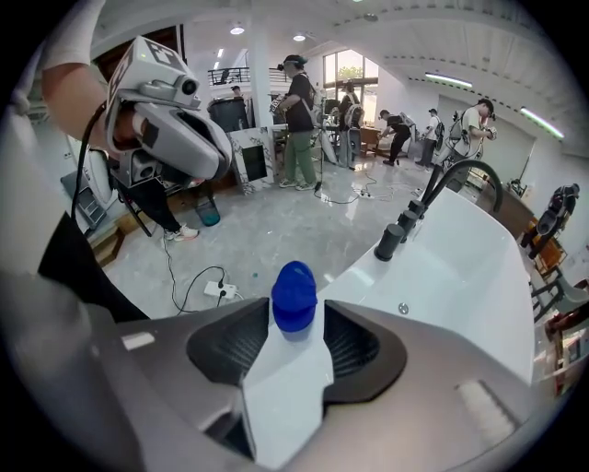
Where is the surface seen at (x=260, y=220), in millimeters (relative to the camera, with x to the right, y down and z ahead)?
(-375, -129, 1399)

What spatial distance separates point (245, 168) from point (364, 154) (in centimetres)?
327.7

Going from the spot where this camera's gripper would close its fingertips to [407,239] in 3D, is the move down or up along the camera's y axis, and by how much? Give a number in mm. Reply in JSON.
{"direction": "up", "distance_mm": 35}

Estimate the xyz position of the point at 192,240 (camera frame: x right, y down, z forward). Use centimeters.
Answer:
(-107.4, 7.0, 122.9)

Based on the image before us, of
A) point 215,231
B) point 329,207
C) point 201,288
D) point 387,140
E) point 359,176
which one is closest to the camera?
point 201,288

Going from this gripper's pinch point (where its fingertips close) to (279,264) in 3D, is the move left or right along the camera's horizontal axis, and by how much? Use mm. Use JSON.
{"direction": "left", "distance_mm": 126}

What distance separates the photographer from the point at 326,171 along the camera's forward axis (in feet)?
7.878

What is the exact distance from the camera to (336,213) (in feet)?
4.715

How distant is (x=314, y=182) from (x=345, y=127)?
1336mm

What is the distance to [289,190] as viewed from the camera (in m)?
1.862

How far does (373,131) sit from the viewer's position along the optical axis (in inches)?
110.60

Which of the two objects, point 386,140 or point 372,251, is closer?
point 372,251

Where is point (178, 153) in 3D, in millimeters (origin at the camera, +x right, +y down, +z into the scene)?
(-96, -65, 82)

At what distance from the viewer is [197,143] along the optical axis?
85 mm

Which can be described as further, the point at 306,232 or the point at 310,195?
the point at 310,195

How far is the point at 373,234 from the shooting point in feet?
3.892

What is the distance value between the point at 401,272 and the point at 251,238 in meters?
1.151

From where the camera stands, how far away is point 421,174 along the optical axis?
2.523 m

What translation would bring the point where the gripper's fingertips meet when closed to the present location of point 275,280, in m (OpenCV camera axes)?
(-0.140, 0.270, 0.804)

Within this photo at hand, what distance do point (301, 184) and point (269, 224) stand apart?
89.3 centimetres

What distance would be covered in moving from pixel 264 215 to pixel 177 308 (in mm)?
1152

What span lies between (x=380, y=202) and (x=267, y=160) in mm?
1585

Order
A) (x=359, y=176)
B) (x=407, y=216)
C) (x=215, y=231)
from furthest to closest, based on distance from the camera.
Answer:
(x=359, y=176), (x=215, y=231), (x=407, y=216)

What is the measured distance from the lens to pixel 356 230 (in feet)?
4.045

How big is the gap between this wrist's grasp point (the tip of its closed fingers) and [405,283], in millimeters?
308

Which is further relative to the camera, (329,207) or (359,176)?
(359,176)

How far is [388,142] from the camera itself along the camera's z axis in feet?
12.371
